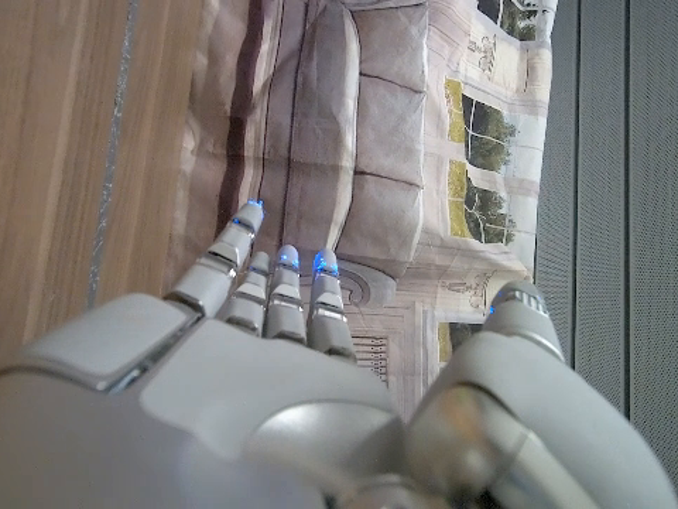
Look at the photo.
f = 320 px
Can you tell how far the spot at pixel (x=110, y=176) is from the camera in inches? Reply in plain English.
It's 12.0 in away.
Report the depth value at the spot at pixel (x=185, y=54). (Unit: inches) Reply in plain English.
Roughly 20.4 in.
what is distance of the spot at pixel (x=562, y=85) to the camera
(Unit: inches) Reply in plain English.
Roughly 57.9 in from the viewpoint.
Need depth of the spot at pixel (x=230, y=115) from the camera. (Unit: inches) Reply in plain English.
The depth is 22.4 in.
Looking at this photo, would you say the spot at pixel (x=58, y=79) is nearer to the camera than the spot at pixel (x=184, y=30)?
Yes
